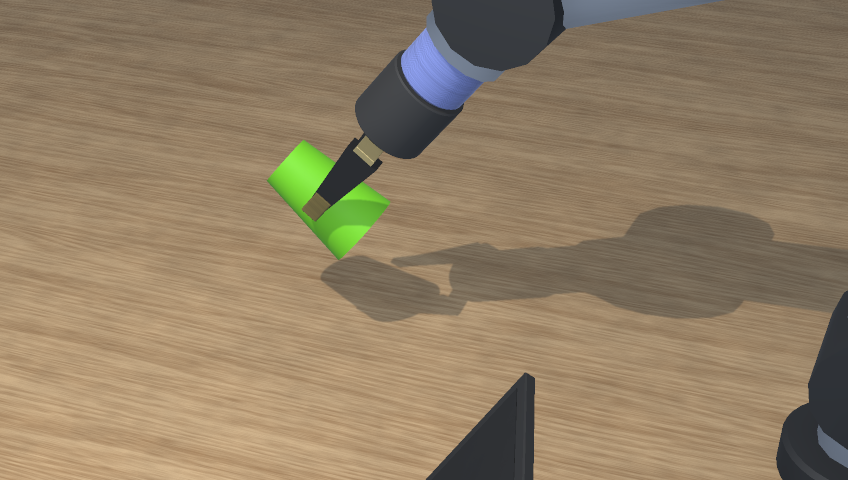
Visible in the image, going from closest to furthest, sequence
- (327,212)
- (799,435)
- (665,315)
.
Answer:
(799,435), (327,212), (665,315)

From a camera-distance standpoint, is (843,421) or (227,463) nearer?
(843,421)

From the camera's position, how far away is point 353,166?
3.370 feet

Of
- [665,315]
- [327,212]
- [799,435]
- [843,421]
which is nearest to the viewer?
[843,421]

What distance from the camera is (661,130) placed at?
1586 millimetres

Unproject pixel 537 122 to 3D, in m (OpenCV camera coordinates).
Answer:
(0.148, -0.153, 1.599)

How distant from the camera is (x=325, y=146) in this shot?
1522 millimetres

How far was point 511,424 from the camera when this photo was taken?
76.0cm

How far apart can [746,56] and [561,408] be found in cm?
92.9

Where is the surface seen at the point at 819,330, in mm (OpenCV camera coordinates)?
(385, 88, 1191)

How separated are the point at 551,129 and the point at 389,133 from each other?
1.963 feet

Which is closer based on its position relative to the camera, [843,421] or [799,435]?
[843,421]

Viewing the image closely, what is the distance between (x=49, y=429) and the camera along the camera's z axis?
103.4 centimetres

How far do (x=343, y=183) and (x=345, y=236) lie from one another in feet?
0.210

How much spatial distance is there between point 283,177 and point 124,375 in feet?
0.753

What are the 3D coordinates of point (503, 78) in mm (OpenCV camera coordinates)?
(112, -228, 1726)

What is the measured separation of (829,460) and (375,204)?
438 mm

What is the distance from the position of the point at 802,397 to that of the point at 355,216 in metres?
0.432

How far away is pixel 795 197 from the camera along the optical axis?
4.699 ft

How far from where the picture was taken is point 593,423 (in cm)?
105.8

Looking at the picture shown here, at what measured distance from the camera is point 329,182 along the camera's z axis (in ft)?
3.445

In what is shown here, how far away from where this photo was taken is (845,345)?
2.952 feet
